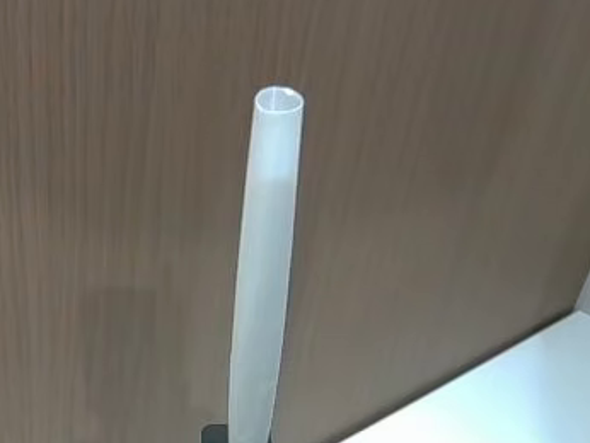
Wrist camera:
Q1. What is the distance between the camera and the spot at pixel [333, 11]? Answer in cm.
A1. Roughly 32.3cm

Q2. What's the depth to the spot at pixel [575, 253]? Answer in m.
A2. Roughly 0.703m

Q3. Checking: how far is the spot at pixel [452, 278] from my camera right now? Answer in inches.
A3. Roughly 20.9in

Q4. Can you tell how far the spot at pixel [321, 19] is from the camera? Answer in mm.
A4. Roughly 320mm

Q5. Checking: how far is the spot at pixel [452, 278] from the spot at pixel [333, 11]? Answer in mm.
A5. Roughly 271mm

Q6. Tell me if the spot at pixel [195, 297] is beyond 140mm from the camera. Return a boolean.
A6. True

